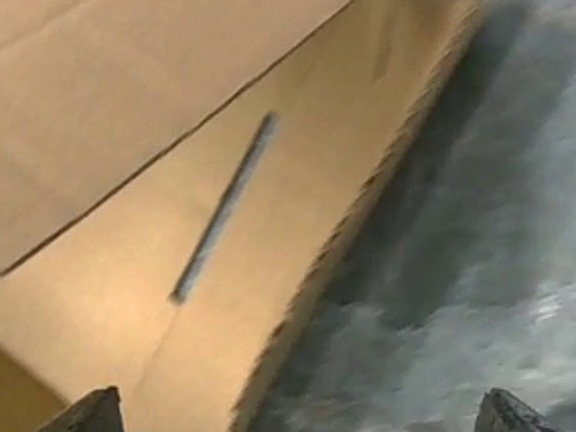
**Question:** What distance separates point (426, 244) from the camera?
**Answer:** 17.7 cm

**Question:** For point (234, 254) and point (495, 268), whose distance to the camera is larger?
**Answer:** point (234, 254)

**Question:** What distance is point (357, 197) from the camera at?
**Answer:** 18.1 cm

